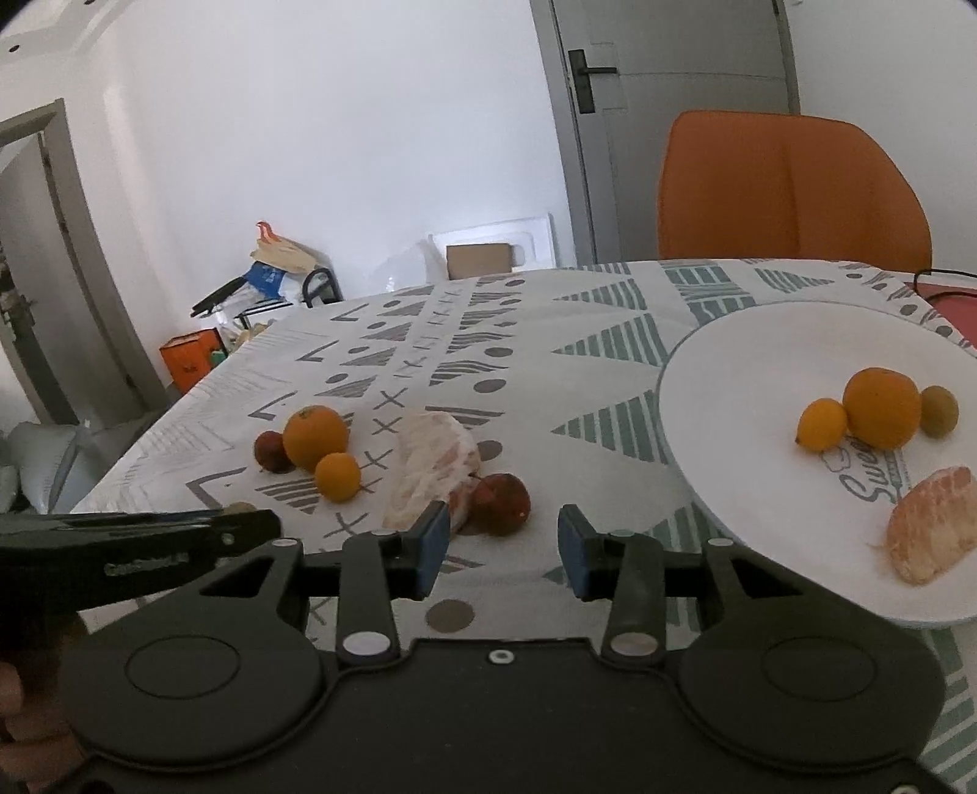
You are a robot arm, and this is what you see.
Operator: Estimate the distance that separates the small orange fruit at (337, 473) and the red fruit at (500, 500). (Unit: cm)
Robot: I get 8.9 cm.
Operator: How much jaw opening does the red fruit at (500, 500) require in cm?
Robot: That'd be about 2.4 cm.
